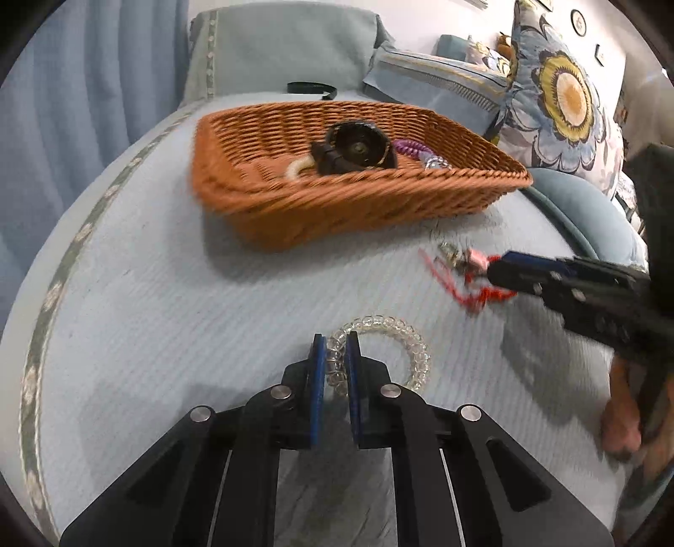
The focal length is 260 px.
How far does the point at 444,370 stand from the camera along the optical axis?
12.2 centimetres

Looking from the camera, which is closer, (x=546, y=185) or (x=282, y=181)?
(x=282, y=181)

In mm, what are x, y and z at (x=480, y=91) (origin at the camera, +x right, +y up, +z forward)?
(314, 409, 390)

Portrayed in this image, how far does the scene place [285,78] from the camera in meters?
0.773

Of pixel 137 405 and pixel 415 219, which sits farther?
pixel 415 219

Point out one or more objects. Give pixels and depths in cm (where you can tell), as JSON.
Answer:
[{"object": "wicker basket", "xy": [379, 198], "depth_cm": 12.6}, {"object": "floral cushion", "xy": [560, 88]}, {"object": "black watch", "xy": [358, 147], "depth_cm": 19.2}, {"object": "pearl bracelet", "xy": [297, 167]}, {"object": "black band", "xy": [312, 89]}, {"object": "clear coil bracelet", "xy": [405, 337]}]

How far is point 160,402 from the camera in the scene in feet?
0.309

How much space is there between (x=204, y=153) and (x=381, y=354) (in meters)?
0.152

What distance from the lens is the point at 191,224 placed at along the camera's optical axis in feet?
0.586

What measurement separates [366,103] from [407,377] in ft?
0.933

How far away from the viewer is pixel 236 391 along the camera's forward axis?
0.346 feet

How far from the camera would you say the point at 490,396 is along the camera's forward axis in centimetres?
11.2

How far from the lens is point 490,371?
0.121 m

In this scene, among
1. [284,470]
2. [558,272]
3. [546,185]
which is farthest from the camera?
[546,185]

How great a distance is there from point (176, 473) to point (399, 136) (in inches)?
14.12

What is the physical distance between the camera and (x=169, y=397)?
0.097 meters

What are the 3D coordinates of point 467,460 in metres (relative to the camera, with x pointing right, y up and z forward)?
(0.035, -0.048, 0.049)

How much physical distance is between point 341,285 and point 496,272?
0.100 m
